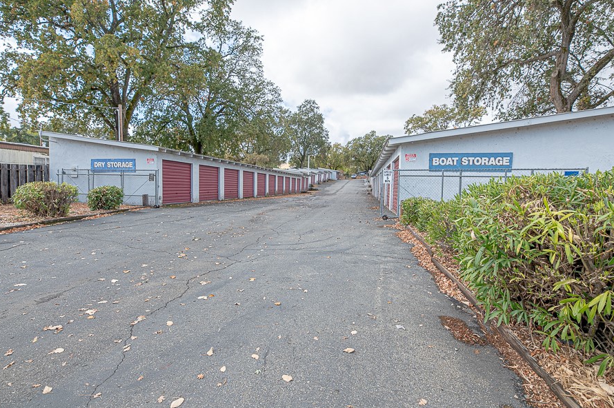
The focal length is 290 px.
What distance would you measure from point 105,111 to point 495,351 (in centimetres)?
2488

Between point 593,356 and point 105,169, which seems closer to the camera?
point 593,356

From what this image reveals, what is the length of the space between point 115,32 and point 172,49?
3714 millimetres

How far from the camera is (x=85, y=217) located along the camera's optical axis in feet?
32.4

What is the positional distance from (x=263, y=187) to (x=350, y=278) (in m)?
23.0

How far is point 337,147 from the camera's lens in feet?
241

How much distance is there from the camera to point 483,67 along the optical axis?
12884 millimetres

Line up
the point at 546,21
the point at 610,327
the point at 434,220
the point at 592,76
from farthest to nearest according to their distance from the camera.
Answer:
1. the point at 592,76
2. the point at 546,21
3. the point at 434,220
4. the point at 610,327

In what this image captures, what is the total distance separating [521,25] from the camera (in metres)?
11.0

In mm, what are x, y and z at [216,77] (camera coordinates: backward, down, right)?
(-24021, -10631, -7645)

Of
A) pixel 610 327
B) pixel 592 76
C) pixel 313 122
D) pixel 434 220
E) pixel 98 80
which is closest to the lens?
pixel 610 327

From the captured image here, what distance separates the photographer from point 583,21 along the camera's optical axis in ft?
42.3

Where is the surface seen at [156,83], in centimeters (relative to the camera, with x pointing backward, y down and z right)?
(-1898, -803, -1002)

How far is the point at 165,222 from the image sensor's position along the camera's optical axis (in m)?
9.41

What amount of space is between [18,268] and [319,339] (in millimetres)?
5081

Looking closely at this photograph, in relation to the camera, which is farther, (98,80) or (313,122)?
(313,122)

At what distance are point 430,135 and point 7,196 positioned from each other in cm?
1823

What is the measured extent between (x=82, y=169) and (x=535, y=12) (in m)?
21.1

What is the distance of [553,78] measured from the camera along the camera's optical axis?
1355 centimetres

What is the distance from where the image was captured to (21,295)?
3613mm

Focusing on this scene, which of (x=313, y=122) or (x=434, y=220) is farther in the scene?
(x=313, y=122)

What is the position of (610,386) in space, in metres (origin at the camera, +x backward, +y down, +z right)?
(-1.94, 1.16, 1.92)

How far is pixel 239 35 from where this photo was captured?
25.8 meters
